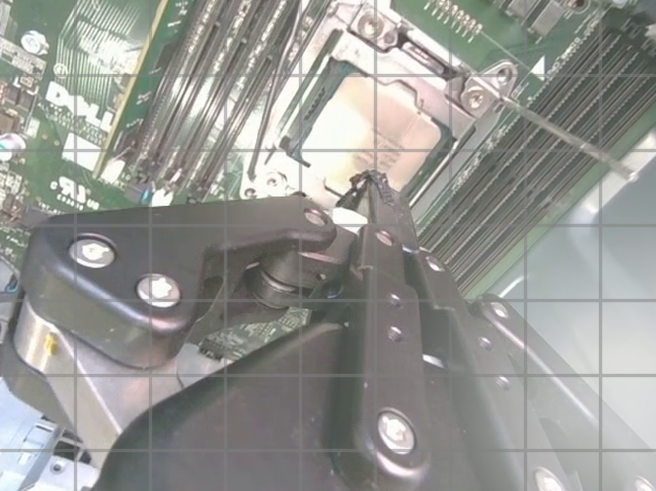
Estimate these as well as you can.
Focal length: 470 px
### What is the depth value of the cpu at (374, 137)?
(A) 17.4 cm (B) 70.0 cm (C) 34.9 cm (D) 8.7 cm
(A)

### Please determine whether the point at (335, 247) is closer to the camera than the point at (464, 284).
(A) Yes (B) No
(A)

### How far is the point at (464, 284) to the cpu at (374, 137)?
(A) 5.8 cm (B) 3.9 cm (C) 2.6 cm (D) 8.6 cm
(D)

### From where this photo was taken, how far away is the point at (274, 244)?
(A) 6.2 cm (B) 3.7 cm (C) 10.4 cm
(C)

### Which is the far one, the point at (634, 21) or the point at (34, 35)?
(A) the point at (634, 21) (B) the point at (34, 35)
(B)

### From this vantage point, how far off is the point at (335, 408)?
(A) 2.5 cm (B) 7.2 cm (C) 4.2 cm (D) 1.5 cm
(B)

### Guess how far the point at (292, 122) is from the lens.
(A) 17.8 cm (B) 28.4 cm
(A)

